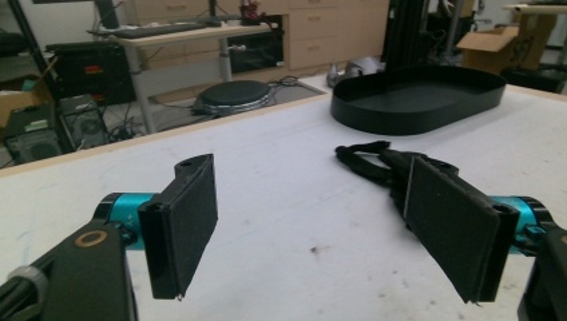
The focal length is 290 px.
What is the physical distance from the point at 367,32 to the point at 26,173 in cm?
336.9

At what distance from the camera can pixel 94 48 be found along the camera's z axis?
7.047 feet

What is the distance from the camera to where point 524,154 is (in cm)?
30.3

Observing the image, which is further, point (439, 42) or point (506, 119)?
point (439, 42)

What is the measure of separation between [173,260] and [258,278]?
12.0 cm

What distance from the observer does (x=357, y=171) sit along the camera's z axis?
28.1cm

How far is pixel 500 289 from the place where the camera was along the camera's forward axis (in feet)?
0.558

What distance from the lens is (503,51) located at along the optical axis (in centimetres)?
176.8

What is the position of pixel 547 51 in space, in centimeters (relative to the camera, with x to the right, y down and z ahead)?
(173.1, -71.6, 189.2)

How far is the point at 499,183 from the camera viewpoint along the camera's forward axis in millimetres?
258

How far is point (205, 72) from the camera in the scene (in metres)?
1.857

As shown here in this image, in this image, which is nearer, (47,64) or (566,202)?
(566,202)

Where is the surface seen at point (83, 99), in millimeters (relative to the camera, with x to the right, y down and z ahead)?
(-1036, -316, 1492)

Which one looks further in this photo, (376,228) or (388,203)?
(388,203)

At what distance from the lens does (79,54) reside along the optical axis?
2.120 m

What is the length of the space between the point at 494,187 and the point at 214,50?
2.416 metres

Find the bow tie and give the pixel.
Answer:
(375,163)

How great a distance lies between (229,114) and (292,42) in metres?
1.840
